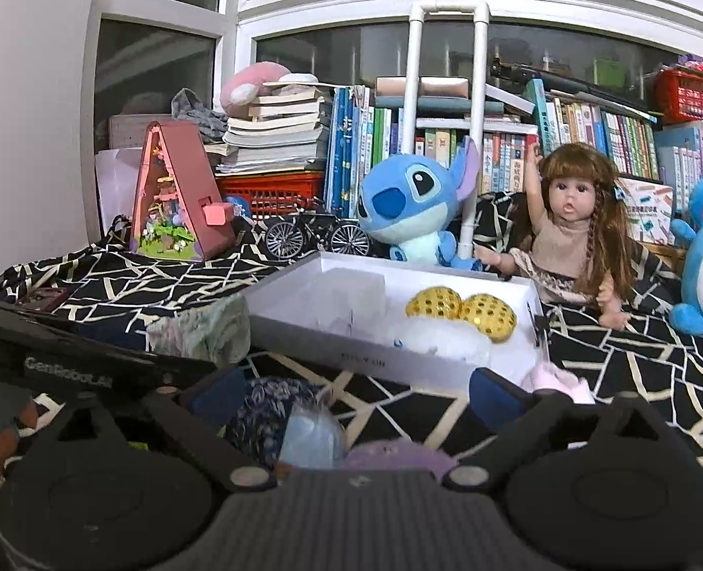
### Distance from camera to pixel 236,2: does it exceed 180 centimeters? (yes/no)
No

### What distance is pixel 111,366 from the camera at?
About 13.2 centimeters

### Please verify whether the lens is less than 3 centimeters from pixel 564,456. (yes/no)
No

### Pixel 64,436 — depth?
About 6.1 centimeters

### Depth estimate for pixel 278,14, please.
About 77.2 centimeters

